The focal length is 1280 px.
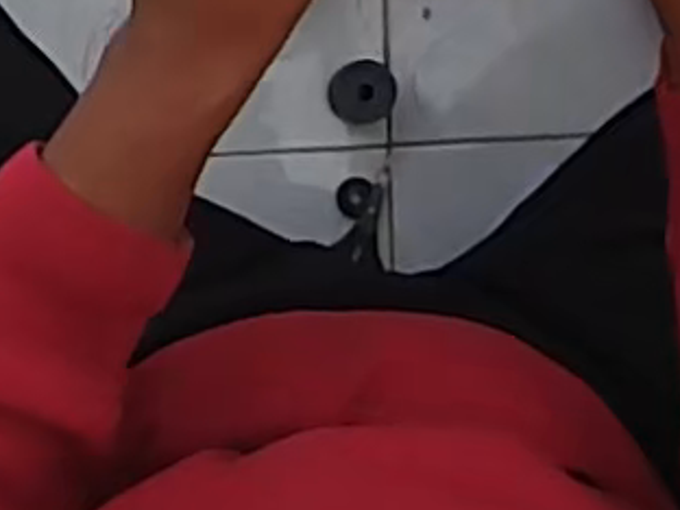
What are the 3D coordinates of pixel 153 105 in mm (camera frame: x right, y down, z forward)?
(-60, -48, 407)

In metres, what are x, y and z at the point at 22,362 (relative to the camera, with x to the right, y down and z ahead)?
(-0.108, 0.037, 0.427)

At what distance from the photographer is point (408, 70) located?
953mm

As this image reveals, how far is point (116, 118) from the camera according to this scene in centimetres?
41.6

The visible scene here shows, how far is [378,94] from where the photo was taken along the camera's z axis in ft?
2.99

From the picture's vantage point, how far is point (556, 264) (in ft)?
2.28

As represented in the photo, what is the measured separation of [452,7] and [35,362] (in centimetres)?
58.8

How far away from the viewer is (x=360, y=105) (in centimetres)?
92.5

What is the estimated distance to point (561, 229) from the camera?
69.6 cm

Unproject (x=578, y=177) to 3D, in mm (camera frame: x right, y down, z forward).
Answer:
(124, -40, 692)

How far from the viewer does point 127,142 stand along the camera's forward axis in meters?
0.42

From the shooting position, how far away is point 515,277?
0.70 meters

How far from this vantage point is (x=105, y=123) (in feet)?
1.37

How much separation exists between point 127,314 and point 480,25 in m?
0.56
